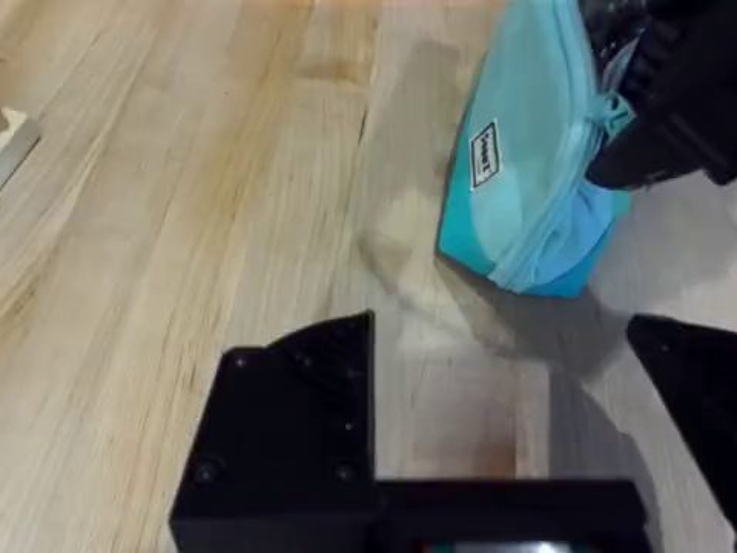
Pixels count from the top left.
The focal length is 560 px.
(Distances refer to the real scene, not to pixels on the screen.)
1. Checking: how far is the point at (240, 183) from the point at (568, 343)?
19.0cm
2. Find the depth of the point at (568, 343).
27.5cm
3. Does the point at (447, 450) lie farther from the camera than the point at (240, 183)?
Nope
